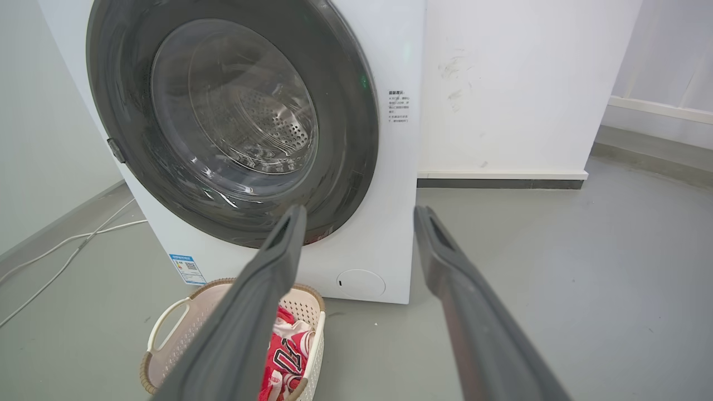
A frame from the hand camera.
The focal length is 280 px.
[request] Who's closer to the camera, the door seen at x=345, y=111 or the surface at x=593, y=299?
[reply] door seen at x=345, y=111
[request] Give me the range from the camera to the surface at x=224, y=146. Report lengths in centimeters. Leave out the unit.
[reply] 53.8
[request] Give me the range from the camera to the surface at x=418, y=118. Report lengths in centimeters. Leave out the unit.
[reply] 40.8
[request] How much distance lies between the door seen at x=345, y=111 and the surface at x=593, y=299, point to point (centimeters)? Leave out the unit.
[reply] 75.2
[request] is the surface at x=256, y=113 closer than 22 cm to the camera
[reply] No
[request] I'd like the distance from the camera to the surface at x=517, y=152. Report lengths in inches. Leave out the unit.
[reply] 39.6
